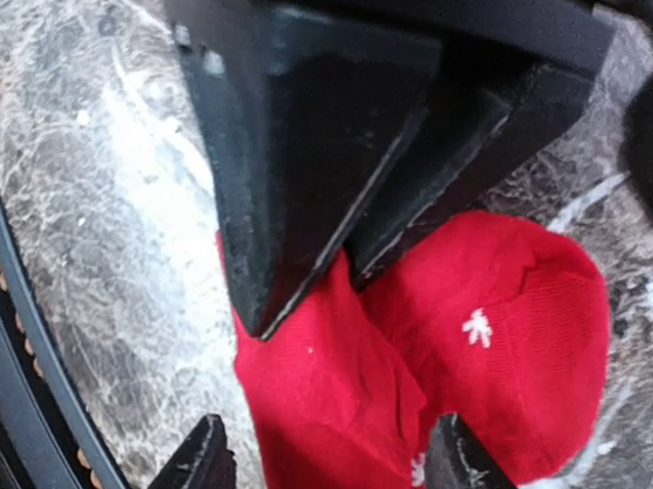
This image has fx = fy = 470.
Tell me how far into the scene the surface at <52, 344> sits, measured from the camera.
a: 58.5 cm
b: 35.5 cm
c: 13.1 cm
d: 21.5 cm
c
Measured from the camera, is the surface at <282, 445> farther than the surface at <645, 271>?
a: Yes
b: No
b
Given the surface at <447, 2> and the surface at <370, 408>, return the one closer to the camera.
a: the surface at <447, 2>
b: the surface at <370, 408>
a
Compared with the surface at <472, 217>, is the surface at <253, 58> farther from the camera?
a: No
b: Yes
a
